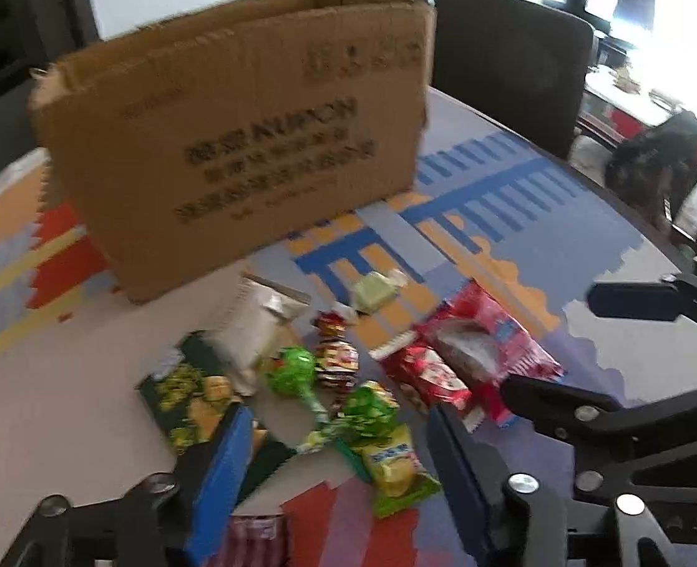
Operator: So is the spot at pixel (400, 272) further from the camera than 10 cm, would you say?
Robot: yes
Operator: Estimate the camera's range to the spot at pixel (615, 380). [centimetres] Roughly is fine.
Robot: 19 cm
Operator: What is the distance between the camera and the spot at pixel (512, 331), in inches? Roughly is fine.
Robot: 8 in
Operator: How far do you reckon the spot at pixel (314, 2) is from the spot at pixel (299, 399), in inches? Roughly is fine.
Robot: 13 in
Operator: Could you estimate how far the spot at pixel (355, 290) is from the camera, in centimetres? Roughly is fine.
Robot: 23 cm
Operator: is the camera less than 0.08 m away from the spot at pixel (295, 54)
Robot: no
